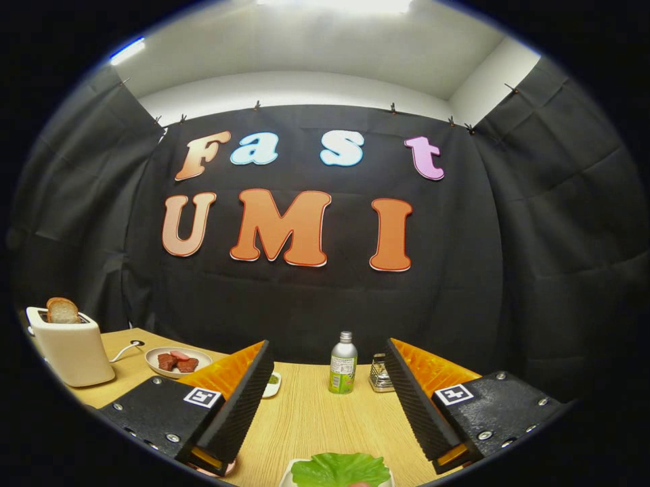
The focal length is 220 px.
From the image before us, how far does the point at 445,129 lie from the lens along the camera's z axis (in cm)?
97.4

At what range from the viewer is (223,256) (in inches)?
31.98

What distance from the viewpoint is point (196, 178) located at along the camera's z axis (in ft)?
3.001

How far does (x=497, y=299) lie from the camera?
2.338 feet

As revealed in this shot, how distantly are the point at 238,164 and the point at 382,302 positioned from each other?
2.981ft

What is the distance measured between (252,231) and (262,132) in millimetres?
604

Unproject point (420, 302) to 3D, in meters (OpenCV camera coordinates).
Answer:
(0.362, 0.251, 0.758)

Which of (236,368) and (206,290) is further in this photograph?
(206,290)

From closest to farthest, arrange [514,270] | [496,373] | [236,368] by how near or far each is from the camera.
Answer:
[496,373] → [236,368] → [514,270]

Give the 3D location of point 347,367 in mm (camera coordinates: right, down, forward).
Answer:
(49, 314, 419)

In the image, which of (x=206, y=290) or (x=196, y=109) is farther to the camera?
(x=196, y=109)

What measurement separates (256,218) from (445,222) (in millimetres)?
774

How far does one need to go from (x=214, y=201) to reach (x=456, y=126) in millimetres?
1394

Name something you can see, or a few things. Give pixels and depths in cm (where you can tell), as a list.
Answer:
- worktop (303,412): 31.1 cm
- white tray (287,481)

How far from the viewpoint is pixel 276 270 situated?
2.590 ft

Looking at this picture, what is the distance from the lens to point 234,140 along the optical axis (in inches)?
37.76

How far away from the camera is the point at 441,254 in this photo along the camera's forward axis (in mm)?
802

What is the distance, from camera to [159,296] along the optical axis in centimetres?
83.2
